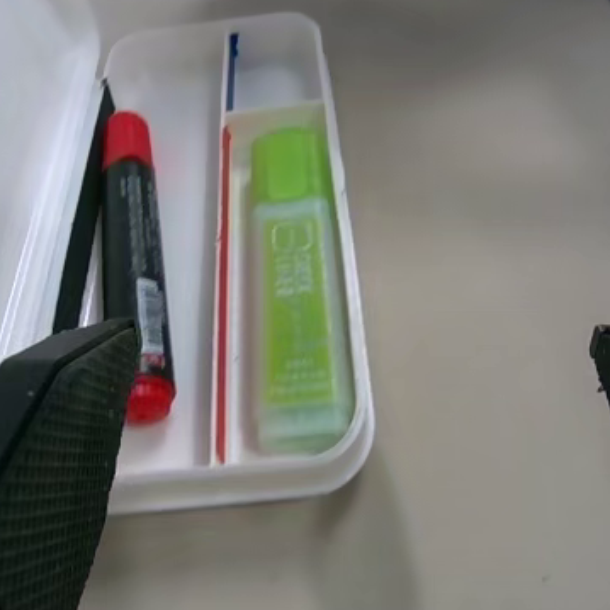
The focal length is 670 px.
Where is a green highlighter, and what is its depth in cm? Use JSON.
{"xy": [303, 398], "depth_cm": 16.9}
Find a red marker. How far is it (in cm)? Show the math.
Position in the image: (133, 276)
Opposite edges: (104, 270), (161, 264)
Apparent size = √((161 - 104)² + (270 - 264)²) = 57 px
Real size ≈ 1.7 cm
Distance from the camera = focal length × real size / apparent size = 670 × 1.7 / 57 = 20.0 cm
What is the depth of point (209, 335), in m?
0.196
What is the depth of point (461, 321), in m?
0.190
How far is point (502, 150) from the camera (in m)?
0.232
